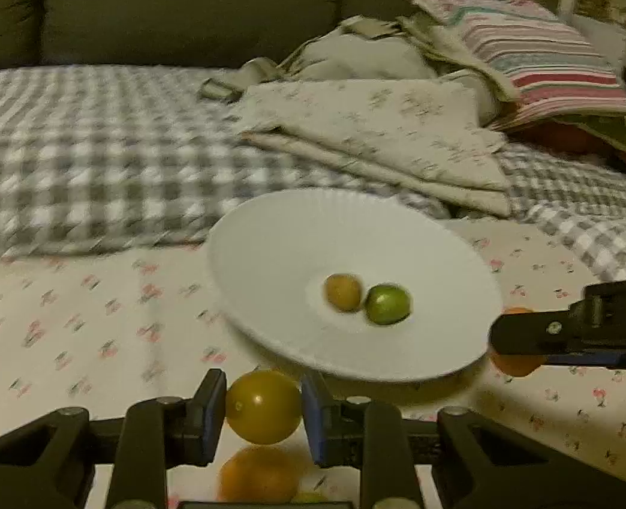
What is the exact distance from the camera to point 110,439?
87mm

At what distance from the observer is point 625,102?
1.875 feet

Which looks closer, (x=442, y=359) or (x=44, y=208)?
(x=442, y=359)

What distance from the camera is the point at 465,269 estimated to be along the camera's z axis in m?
0.34

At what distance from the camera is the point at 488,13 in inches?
24.46

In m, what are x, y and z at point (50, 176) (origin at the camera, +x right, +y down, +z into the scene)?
(-0.213, -0.067, 0.317)

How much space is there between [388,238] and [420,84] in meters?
0.29

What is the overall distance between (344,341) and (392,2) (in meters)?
0.82

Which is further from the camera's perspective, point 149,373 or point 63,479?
point 149,373

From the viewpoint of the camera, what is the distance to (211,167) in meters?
0.38

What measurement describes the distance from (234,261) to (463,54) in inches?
20.88

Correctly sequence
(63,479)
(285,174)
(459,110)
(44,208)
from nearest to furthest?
(63,479), (44,208), (285,174), (459,110)

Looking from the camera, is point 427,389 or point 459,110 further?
point 459,110

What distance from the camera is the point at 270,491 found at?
17.7 centimetres

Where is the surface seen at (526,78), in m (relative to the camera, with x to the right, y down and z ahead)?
(0.319, -0.259, 0.569)

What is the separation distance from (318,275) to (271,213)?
63 millimetres

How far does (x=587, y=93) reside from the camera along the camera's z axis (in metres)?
0.56

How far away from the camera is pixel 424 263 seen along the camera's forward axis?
0.36m

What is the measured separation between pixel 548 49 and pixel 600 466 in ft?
2.02

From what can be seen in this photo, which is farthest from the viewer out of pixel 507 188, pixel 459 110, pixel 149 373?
pixel 459 110

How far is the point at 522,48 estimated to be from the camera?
58.6 cm

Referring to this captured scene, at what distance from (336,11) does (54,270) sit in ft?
2.46

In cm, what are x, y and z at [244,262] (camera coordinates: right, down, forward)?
(-4.8, 0.6, 30.9)
